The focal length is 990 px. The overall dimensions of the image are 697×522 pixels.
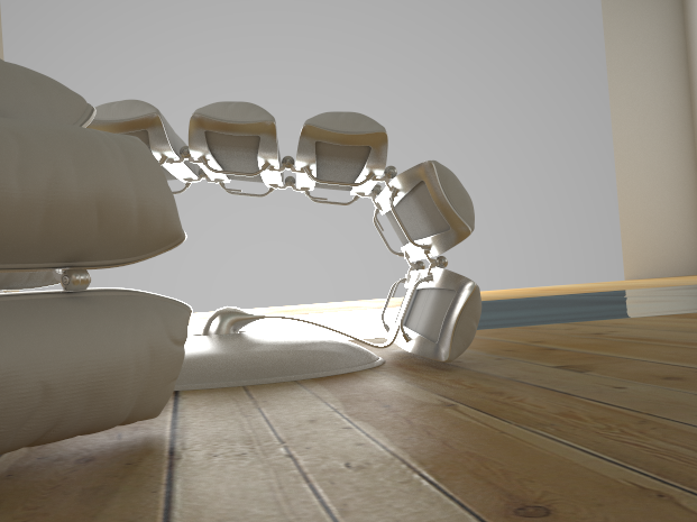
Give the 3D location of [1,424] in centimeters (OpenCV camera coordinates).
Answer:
(-27, 13, 76)

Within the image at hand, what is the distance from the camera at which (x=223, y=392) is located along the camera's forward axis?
1.34 m

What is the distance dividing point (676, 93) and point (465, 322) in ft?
23.2

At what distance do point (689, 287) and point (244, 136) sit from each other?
3599 millimetres

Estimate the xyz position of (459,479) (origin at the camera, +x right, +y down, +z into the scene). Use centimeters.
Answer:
(7, 14, 66)

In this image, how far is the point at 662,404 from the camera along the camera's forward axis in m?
0.95

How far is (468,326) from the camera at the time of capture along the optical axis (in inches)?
56.1

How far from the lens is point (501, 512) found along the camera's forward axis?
1.86 feet

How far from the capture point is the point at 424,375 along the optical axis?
1.38 m

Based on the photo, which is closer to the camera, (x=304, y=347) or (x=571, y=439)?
(x=571, y=439)

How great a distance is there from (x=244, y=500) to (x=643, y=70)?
25.6 ft

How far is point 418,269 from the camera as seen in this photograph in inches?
71.8

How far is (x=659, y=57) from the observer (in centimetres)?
793

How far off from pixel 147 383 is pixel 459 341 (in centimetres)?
61

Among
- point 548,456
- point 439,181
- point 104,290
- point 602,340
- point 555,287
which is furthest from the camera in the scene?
point 555,287

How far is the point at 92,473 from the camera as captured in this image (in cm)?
77

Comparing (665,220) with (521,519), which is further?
(665,220)

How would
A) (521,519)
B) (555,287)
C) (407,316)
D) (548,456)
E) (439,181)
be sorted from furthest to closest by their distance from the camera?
(555,287)
(407,316)
(439,181)
(548,456)
(521,519)

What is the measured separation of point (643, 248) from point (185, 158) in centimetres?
680

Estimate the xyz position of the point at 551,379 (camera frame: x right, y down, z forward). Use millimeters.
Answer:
(244, 144, 1224)

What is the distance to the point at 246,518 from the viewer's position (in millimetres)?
588

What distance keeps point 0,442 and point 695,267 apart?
25.3 feet
